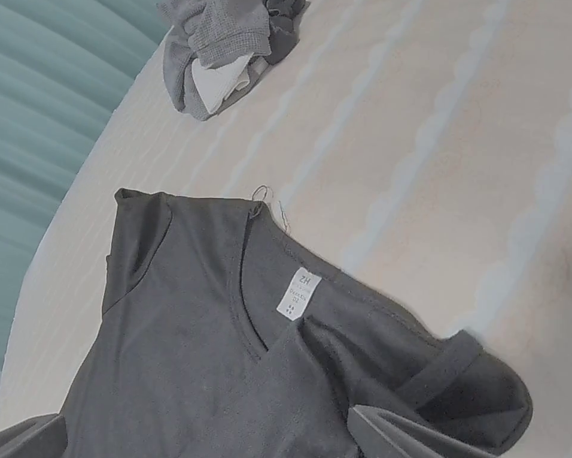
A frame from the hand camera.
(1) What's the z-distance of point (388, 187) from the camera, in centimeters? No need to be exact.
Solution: 19
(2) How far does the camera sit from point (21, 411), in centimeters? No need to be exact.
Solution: 45
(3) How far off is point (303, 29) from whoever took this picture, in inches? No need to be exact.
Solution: 13
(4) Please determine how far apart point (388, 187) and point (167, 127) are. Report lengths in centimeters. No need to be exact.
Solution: 43
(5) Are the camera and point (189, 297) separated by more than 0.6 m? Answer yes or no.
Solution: No.
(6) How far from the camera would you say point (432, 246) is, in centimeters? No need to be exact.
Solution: 16
